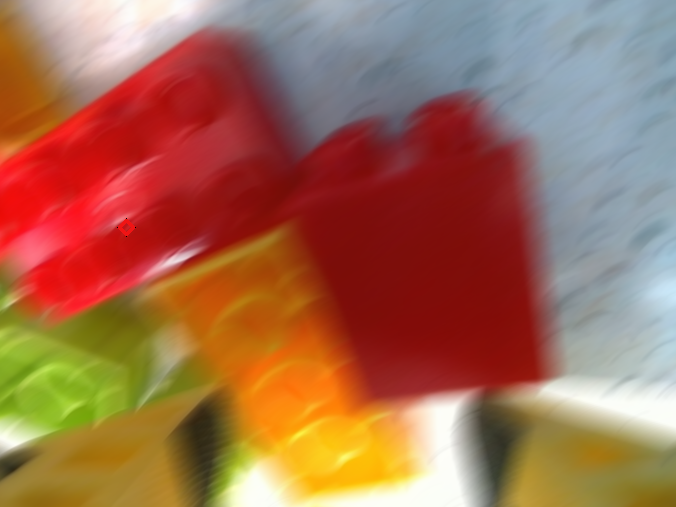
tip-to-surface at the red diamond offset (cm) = 4.1 left / 4.3 up / 0.3 forward
